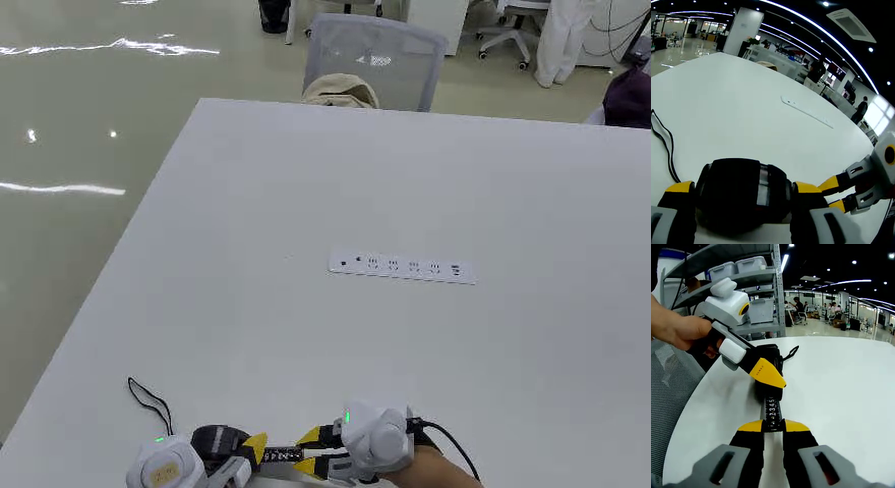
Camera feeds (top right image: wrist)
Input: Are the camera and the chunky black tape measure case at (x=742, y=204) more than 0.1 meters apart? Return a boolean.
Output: False
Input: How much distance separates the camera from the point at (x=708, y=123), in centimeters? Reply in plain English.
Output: The camera sees the point at (x=708, y=123) at a depth of 19.4 centimeters.
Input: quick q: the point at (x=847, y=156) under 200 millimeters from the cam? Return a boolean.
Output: False
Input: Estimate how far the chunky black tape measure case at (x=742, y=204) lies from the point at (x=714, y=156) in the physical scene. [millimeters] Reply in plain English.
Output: The chunky black tape measure case at (x=742, y=204) lies at a distance from the point at (x=714, y=156) of about 118 millimeters.
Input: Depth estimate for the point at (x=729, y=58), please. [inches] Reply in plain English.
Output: The estimated depth of the point at (x=729, y=58) from the camera is 27.2 inches.
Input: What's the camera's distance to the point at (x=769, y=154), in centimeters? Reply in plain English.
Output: The estimated depth of the point at (x=769, y=154) from the camera is 21.4 centimeters.
